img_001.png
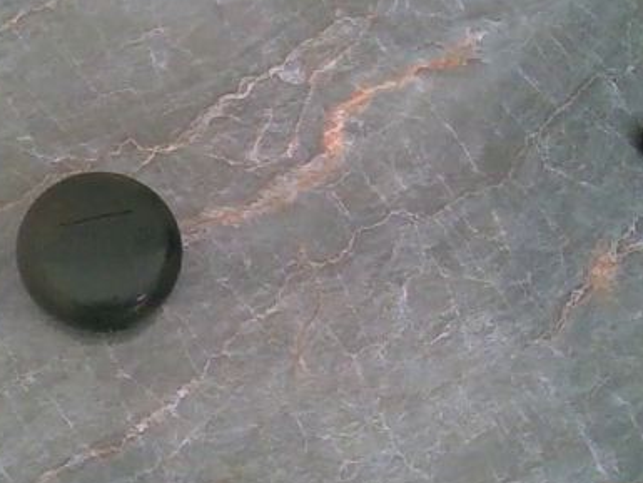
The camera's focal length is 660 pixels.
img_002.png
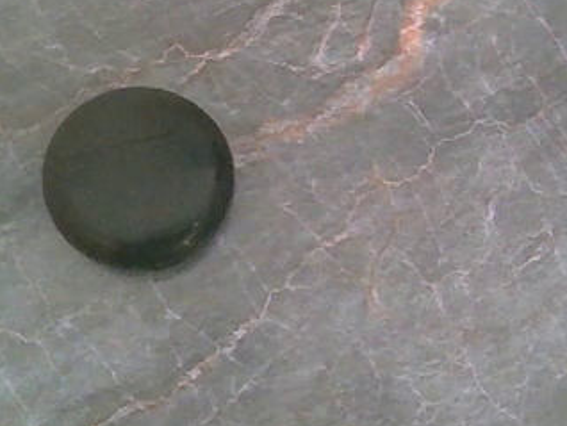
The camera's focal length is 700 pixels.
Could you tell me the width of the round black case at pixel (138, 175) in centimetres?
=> 4.9
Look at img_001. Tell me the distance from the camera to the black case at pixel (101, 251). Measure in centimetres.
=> 19.4
